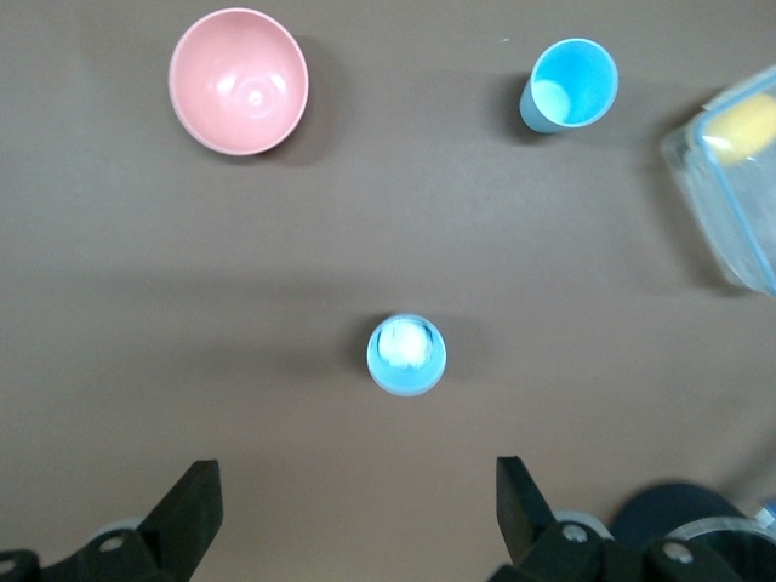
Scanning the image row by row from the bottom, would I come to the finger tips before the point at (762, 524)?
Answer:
no
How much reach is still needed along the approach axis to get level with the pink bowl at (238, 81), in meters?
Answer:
0.348 m
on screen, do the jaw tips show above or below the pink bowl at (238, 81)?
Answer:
below
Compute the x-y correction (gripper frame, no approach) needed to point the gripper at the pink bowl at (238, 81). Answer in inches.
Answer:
left by 5.6 in, up by 9.4 in
